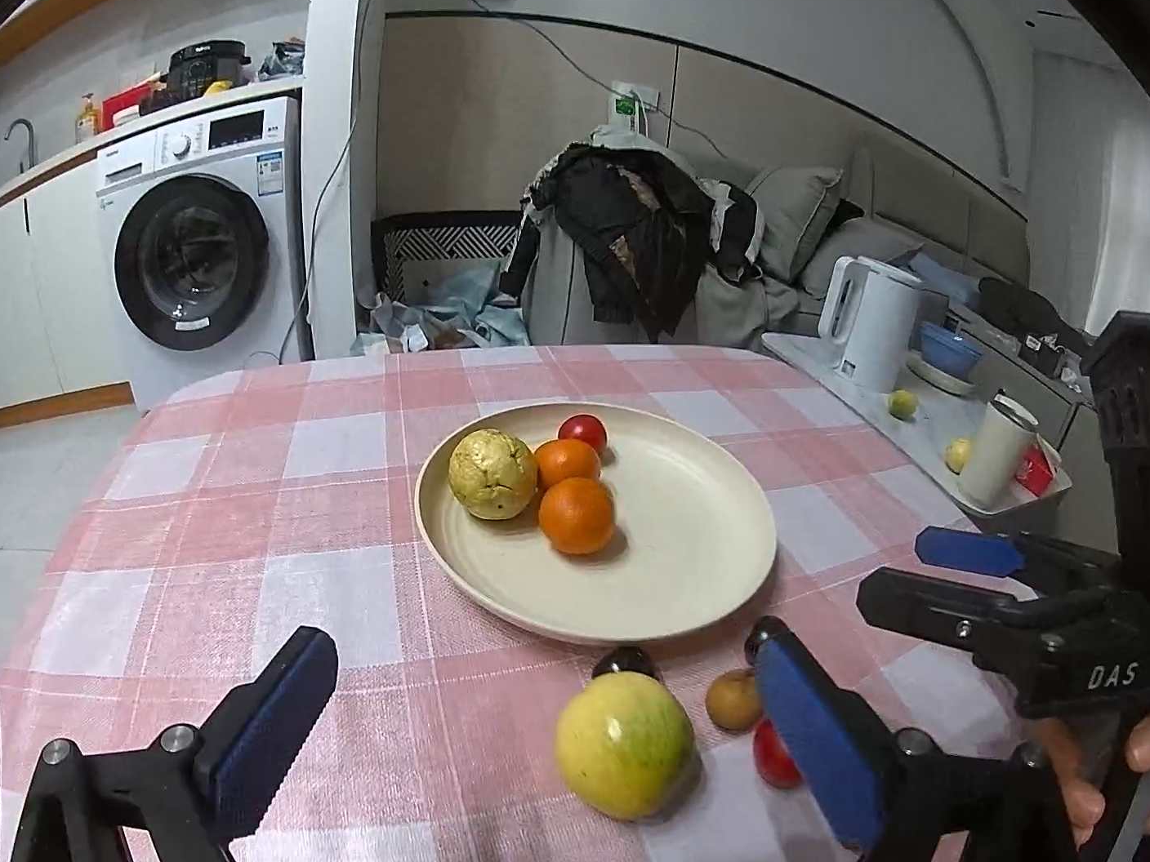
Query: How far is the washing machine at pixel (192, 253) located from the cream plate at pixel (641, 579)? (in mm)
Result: ~1485 millimetres
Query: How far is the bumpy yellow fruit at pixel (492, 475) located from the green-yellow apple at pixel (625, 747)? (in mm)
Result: ~149 millimetres
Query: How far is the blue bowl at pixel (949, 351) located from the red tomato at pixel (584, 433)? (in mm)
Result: ~995 millimetres
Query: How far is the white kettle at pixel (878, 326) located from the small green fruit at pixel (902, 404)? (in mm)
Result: ~147 millimetres
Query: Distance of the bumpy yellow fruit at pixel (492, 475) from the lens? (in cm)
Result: Approximately 25.0 centimetres.
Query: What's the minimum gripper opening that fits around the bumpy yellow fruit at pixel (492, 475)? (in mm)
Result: I'd estimate 47 millimetres.
